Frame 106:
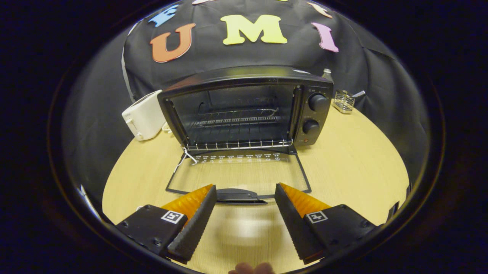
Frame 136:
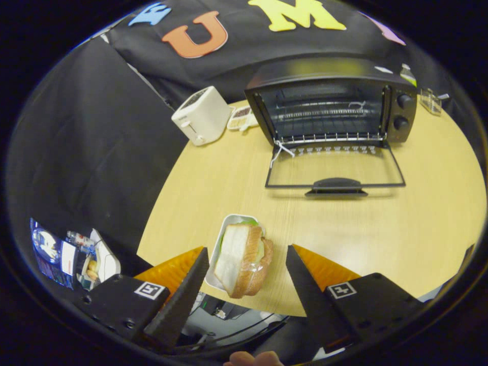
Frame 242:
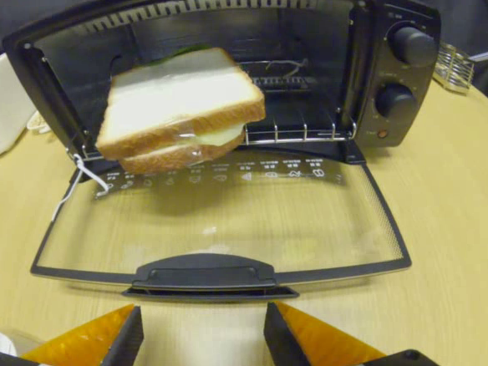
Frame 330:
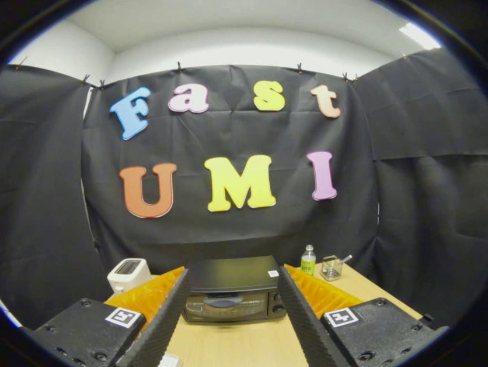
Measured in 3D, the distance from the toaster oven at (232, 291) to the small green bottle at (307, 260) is 37 centimeters.
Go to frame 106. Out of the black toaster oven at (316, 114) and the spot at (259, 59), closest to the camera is the black toaster oven at (316, 114).
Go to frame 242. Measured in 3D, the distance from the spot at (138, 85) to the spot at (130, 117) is 5 centimeters.
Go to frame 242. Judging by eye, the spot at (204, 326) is 15 centimeters from the camera.
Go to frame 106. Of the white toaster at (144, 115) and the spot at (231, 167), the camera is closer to the spot at (231, 167).
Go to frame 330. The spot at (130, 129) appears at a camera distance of 97 centimeters.
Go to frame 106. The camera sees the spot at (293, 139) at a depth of 27 centimeters.
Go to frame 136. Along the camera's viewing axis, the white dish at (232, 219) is 28 centimeters out.
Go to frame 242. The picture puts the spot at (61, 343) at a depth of 8 centimeters.
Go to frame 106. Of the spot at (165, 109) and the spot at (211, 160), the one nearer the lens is the spot at (165, 109).
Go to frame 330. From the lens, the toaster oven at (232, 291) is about 43 centimeters away.
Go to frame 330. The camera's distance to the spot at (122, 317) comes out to 5 centimeters.
